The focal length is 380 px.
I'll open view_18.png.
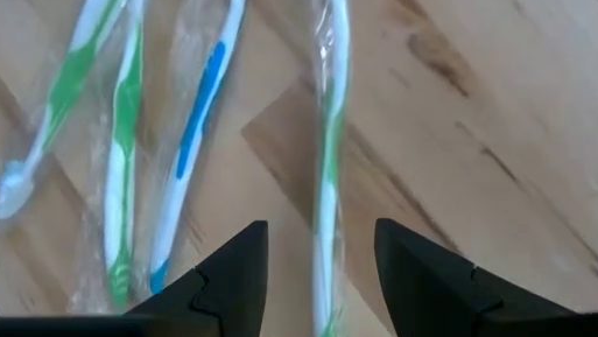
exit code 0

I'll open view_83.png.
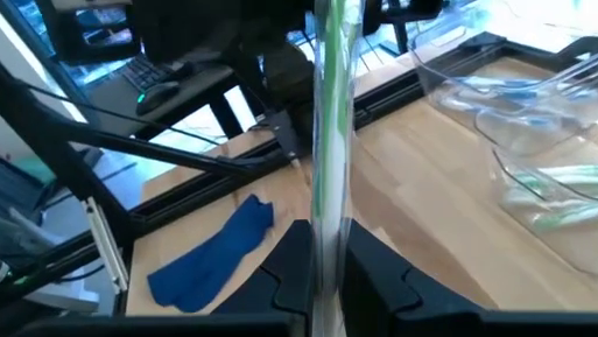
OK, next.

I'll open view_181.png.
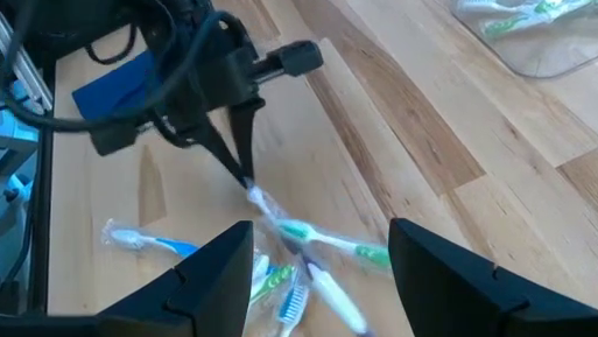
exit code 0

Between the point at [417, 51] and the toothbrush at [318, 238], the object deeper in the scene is the point at [417, 51].
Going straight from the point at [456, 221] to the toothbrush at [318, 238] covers 0.107 m.
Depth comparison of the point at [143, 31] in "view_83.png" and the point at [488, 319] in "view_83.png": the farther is the point at [143, 31] in "view_83.png".
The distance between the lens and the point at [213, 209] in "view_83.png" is 0.625 m.
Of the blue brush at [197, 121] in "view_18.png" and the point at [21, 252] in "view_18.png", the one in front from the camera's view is the blue brush at [197, 121] in "view_18.png".
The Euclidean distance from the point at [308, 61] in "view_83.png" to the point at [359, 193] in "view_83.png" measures 0.211 m.
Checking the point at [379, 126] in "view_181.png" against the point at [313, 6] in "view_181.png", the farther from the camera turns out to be the point at [313, 6] in "view_181.png".
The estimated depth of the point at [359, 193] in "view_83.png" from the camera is 0.530 m.
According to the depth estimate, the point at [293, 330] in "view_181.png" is 0.277 m from the camera.
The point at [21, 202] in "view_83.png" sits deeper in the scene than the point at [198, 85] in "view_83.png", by 1.727 m.
